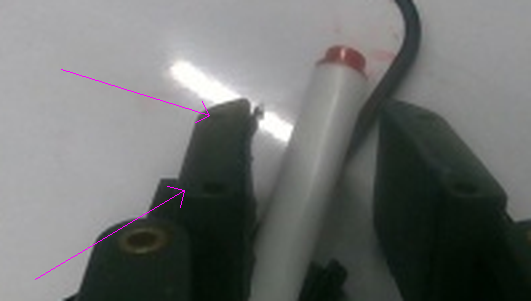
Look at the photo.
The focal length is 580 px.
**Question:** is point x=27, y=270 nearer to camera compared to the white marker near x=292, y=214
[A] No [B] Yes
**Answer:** A

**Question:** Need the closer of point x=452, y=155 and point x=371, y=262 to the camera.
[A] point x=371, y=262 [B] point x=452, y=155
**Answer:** B

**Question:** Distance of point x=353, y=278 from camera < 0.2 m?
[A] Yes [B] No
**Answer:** A

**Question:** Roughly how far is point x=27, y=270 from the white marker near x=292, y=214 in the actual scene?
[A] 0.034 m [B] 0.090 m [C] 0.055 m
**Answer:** C

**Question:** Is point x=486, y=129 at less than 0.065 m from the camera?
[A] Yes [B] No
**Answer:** B

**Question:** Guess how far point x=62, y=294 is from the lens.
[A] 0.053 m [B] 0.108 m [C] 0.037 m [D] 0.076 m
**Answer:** B

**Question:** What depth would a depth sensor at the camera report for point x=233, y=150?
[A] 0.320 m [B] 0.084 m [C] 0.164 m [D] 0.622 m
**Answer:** B

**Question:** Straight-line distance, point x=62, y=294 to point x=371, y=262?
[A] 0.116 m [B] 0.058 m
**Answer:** B

